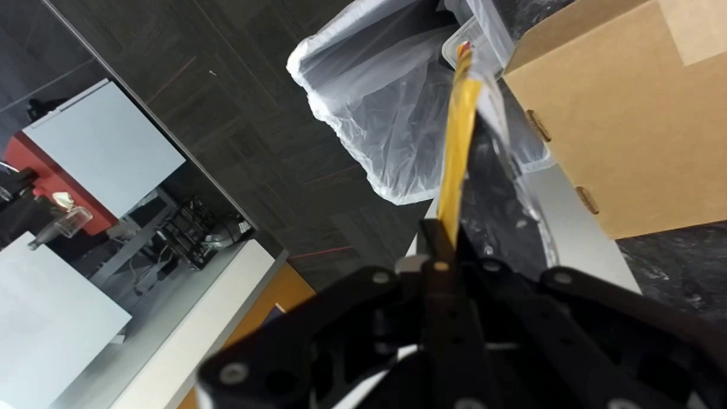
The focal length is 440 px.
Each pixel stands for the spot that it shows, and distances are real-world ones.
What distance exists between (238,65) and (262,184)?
2.578ft

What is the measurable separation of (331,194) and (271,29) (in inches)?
35.01

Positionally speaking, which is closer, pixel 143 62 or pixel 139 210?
pixel 143 62

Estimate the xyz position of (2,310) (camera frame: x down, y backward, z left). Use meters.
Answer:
(0.598, -2.467, 2.044)

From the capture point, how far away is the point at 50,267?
8.725ft

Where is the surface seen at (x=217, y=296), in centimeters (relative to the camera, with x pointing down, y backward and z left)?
(56.8, -269.0, 90.3)

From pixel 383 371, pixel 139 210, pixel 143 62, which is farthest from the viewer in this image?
pixel 139 210

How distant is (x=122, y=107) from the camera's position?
98.89 inches

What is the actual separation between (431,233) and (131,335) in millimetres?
3315

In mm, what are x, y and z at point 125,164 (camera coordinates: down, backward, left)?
(-223, -2463, 1345)

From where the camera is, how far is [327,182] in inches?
89.11

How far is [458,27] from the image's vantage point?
1113 mm

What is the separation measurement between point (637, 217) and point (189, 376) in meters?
2.57

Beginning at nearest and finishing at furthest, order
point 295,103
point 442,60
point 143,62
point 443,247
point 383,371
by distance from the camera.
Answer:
point 383,371 → point 443,247 → point 442,60 → point 295,103 → point 143,62

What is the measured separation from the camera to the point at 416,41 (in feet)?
3.33

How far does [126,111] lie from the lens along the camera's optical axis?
252.4cm

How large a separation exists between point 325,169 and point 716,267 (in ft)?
5.84

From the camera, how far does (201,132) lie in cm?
246.3

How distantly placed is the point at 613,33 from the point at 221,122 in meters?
2.22

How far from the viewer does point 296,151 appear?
2192 mm

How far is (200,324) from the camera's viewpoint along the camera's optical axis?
2584 mm

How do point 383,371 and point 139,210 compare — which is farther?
point 139,210
